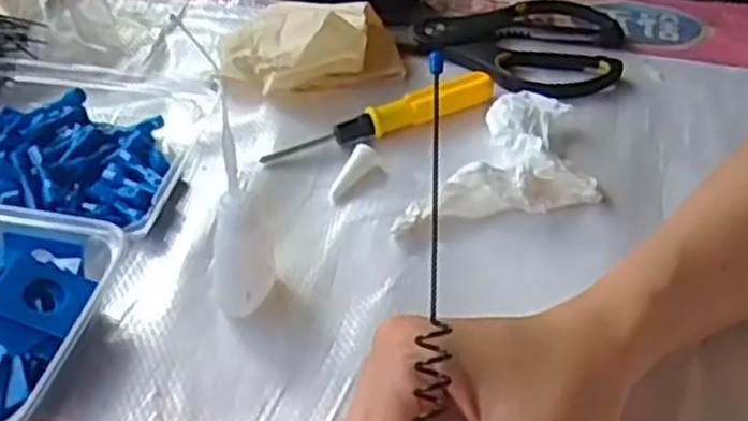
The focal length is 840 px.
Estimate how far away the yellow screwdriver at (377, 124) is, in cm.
48.7
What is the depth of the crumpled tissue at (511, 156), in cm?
45.5
